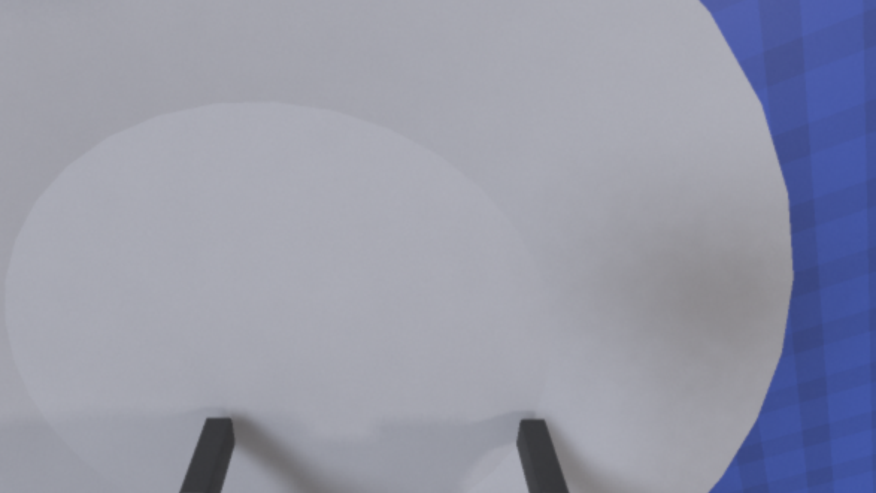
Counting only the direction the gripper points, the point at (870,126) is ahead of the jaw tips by 0.6 centimeters.
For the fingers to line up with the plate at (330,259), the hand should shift 1.0 centimeters to the left.
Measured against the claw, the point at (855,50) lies right.
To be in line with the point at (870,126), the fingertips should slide 11.2 centimeters to the right.
